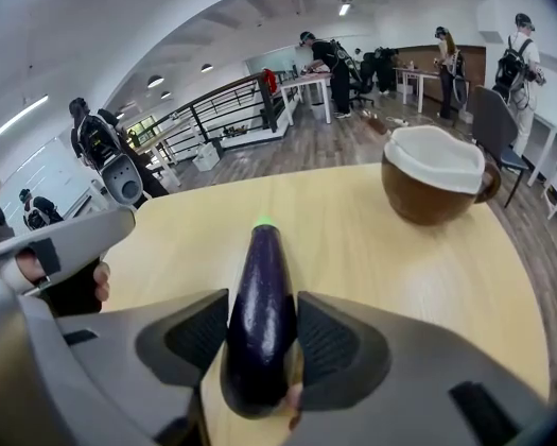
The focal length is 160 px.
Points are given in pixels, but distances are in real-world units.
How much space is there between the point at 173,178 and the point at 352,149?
8.272ft

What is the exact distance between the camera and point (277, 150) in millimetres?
2058

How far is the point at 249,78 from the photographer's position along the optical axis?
5.700 ft

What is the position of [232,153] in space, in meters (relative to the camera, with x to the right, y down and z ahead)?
(-0.745, -1.149, 2.432)

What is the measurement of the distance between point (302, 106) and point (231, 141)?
2.494 m

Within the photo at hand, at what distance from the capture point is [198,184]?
2027mm

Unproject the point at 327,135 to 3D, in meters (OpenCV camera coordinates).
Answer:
(0.708, -1.226, 2.050)

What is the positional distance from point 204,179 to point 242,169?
1.980ft

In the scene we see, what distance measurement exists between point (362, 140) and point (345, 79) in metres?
1.372

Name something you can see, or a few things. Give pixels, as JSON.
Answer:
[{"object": "brown cup", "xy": [437, 185]}]

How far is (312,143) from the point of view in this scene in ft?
6.397

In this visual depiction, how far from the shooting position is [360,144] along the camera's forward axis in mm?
1694

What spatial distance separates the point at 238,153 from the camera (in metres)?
2.372

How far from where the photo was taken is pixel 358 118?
233.4 centimetres

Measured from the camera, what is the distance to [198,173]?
2284 millimetres
